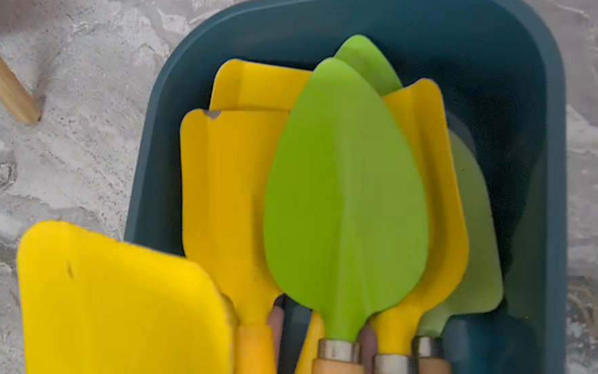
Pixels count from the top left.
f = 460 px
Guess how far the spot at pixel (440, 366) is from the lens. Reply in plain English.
That's 198 mm.

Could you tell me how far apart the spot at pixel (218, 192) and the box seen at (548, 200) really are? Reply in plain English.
That's roughly 128 mm.

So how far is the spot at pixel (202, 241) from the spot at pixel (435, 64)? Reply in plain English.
It comes to 135 mm.

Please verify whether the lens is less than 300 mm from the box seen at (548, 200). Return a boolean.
True

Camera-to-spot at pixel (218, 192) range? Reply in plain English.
The camera is 216 mm from the spot at pixel (218, 192).

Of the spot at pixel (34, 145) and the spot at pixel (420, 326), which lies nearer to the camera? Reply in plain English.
The spot at pixel (420, 326) is closer.

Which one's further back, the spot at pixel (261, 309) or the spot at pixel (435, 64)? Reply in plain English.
I'd go with the spot at pixel (435, 64).

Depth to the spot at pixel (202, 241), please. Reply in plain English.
211 mm from the camera.

